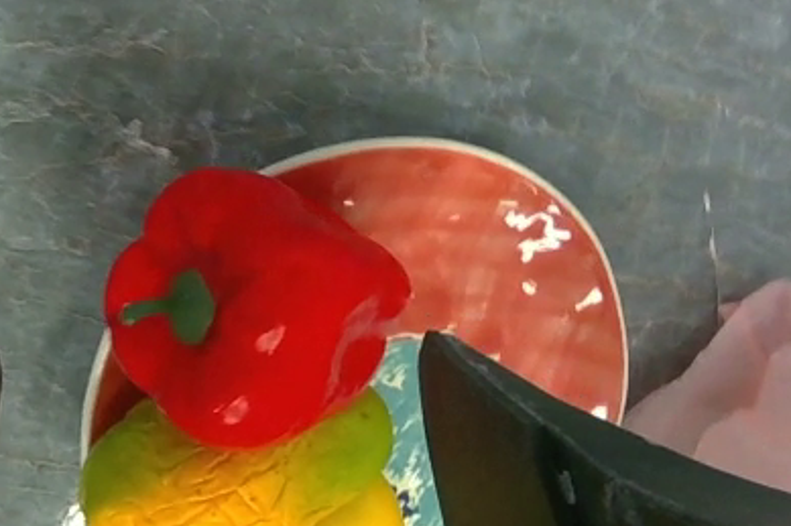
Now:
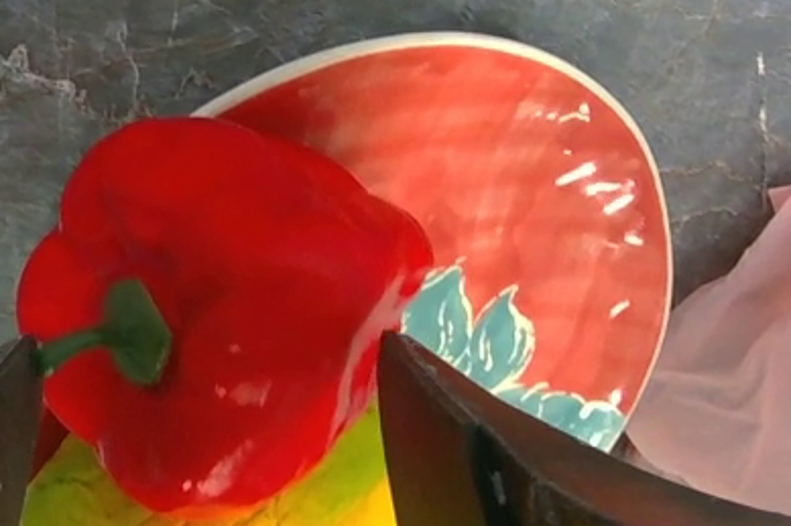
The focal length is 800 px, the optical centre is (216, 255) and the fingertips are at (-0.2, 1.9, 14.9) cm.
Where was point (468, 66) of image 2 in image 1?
[458, 166]
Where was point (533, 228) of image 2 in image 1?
[512, 308]
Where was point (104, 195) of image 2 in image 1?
[176, 213]
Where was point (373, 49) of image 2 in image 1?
[385, 144]
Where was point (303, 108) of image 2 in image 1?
[333, 185]
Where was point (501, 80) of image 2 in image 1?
[483, 180]
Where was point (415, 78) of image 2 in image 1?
[418, 171]
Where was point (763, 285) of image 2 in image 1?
[714, 382]
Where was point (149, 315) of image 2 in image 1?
[201, 296]
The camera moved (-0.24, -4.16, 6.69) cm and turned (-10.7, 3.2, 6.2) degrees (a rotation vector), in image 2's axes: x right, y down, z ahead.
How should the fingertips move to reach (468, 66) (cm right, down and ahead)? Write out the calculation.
Same point in image 1: (458, 166)
Lens distortion: small
Without the rotation = (458, 166) rotated by (10.7, -3.2, -6.2) degrees = (400, -12)
Parallax in y = -12 − 66 = -78 px
Pixels from centre = -12 − 255 = -267 px
Depth = (focal length × move down − pixels from centre × move ahead) ÷ parallax = (800 × (-4.16) − (-267) × 6.69) ÷ (-78) = (-3328 − (-1786.23)) ÷ (-78) = -1541.77 ÷ (-78) = 19.8 cm
Right of the camera = (x − centre x) × depth ÷ focal length = (468 − 216) × 19.8 ÷ 800 = 6.2 cm
Down from the camera = (y − centre y) × depth ÷ focal length = (66 − 255) × 19.8 ÷ 800 = -4.7 cm
From the fingertips = (right, down, depth) − fingertips = (6.2, -4.7, 19.8) − (-0.2, 1.9, 14.9) = (6.4, -6.6, 4.9) cm
Between the fingers? no
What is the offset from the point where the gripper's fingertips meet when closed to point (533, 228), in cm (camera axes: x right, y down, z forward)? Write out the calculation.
Same point in image 1: (512, 308)
Lens distortion: small
Without the rotation = (512, 308) rotated by (10.7, -3.2, -6.2) degrees = (460, 129)
Parallax in y = 129 − 228 = -99 px
Pixels from centre = 129 − 255 = -126 px
Depth = (focal length × move down − pixels from centre × move ahead) ÷ parallax = (800 × (-4.16) − (-126) × 6.69) ÷ (-99) = (-3328 − (-842.94)) ÷ (-99) = -2485.06 ÷ (-99) = 25.1 cm
Right of the camera = (x − centre x) × depth ÷ focal length = (533 − 216) × 25.1 ÷ 800 = 9.9 cm
Down from the camera = (y − centre y) × depth ÷ focal length = (228 − 255) × 25.1 ÷ 800 = -0.8 cm
From the fingertips = (right, down, depth) − fingertips = (9.9, -0.8, 25.1) − (-0.2, 1.9, 14.9) = (10.1, -2.7, 10.2) cm
Between the fingers? no
